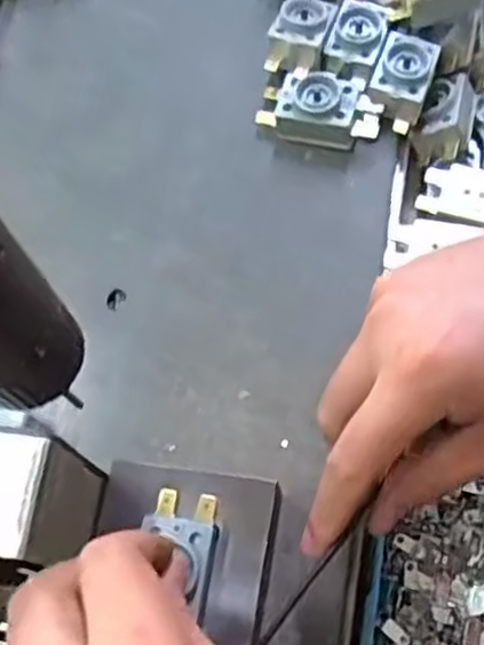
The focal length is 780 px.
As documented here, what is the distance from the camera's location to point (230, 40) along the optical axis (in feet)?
1.352

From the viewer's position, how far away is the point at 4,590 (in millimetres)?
245

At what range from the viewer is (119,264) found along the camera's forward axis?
368mm

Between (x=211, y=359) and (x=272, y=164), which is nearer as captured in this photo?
(x=211, y=359)

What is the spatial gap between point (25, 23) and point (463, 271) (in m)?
0.291

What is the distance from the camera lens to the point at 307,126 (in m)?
0.370

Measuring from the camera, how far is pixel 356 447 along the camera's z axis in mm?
249

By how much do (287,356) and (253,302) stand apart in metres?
0.030

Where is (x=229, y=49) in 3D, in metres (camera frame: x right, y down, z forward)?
(-0.005, -0.139, 0.411)

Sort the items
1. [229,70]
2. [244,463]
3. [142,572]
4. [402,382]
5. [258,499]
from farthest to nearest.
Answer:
[229,70], [244,463], [258,499], [402,382], [142,572]

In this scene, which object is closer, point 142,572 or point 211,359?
point 142,572

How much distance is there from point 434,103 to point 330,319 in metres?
0.130

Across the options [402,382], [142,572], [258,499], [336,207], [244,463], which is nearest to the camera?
[142,572]

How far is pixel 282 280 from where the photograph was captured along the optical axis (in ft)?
1.165

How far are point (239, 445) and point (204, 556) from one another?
0.195 ft

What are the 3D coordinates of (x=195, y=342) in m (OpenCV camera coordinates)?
(-0.020, 0.009, 0.350)

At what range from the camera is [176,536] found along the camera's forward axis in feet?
0.929

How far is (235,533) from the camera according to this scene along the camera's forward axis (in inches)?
11.46

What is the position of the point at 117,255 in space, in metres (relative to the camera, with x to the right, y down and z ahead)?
(-0.057, -0.030, 0.370)

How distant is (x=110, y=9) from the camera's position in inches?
17.08

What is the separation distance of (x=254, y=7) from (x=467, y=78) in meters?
0.119

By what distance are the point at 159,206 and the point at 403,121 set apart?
0.124 meters
